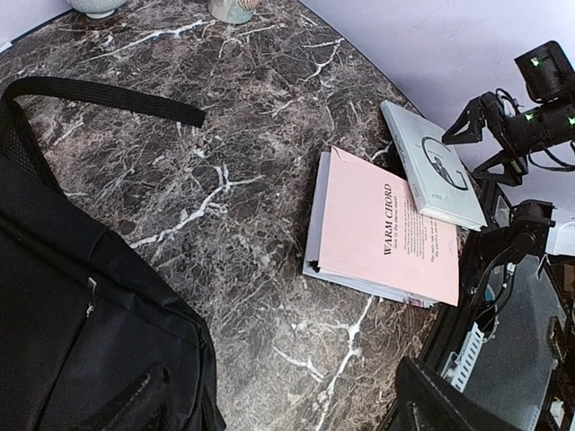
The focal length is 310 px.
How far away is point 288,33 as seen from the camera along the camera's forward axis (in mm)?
458

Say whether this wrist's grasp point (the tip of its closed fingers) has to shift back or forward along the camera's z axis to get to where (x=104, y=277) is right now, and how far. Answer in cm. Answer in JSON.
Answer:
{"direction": "forward", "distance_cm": 12.0}

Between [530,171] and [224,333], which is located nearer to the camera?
[224,333]

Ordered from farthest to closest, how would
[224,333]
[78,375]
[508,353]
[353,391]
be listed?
[508,353] > [353,391] > [224,333] > [78,375]

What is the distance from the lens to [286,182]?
360mm

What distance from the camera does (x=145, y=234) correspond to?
281mm

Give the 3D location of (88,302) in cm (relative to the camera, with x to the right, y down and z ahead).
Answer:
(-15.0, 6.7, 20.4)

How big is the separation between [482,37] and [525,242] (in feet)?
1.214

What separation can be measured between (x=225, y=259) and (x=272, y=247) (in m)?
0.053

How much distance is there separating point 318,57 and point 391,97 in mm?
152

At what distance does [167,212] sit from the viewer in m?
0.297

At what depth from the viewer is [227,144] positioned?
1.138ft

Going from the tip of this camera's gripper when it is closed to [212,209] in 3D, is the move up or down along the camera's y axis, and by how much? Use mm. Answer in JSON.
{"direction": "up", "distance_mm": 61}

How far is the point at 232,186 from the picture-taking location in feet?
1.092

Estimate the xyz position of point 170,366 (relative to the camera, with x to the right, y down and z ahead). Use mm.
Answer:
(-82, 113, 204)

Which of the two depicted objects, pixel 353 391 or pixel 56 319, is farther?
pixel 353 391

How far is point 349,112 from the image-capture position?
1.453 ft

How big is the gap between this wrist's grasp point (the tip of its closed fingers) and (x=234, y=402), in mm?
216

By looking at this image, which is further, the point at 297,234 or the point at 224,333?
the point at 297,234

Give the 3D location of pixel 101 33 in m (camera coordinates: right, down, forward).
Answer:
(-0.248, -0.254, 0.326)

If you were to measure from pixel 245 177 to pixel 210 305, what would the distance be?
145 mm

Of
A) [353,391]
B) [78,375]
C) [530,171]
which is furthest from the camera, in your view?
[530,171]

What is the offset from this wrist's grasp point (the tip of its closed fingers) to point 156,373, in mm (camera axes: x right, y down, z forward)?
(-40, -6, -11)

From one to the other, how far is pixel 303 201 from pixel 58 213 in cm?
26.0

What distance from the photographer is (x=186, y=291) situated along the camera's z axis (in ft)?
0.920

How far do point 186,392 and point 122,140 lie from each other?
0.258 metres

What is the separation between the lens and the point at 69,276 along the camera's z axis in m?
0.202
